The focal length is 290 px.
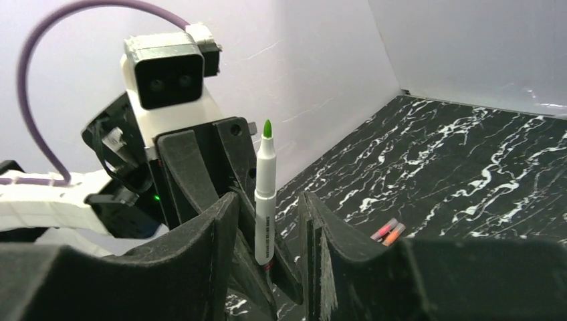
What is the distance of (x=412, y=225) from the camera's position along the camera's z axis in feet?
1.661

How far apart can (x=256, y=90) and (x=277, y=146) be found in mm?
165

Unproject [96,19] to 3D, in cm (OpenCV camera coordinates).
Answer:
(-37.6, -28.9, 57.6)

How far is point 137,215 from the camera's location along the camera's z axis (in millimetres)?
285

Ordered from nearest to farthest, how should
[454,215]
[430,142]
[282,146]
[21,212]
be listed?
[21,212]
[454,215]
[430,142]
[282,146]

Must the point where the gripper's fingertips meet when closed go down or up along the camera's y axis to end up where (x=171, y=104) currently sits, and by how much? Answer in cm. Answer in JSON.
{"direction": "up", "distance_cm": 5.7}

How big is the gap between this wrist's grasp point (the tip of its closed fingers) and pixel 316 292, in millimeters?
71

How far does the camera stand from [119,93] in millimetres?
629

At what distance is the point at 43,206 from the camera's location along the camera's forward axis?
324mm

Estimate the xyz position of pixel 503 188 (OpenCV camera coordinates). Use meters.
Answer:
(0.361, 0.041, 0.472)

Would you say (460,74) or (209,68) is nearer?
(209,68)

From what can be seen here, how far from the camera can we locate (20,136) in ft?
1.940

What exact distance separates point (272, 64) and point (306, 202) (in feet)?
2.198

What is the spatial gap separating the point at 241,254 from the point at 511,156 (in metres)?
0.556

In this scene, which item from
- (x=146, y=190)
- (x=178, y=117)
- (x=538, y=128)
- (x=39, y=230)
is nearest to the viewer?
(x=178, y=117)

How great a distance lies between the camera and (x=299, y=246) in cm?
60.5

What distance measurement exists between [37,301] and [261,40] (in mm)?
745

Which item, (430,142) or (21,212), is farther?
(430,142)

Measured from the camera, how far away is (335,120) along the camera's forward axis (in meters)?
0.852

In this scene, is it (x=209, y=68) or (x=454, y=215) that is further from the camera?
(x=454, y=215)

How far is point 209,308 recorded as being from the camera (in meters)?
0.087

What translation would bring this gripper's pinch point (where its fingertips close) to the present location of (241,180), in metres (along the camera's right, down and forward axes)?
(-0.019, -0.006, 0.036)

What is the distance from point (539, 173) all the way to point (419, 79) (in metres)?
0.422

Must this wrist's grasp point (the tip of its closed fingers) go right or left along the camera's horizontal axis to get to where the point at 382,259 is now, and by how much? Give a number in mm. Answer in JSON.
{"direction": "right", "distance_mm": 22}

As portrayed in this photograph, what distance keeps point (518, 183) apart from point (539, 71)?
230mm

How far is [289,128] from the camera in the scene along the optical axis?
80.6 centimetres

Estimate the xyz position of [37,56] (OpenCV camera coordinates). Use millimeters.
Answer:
(-483, -209, 562)
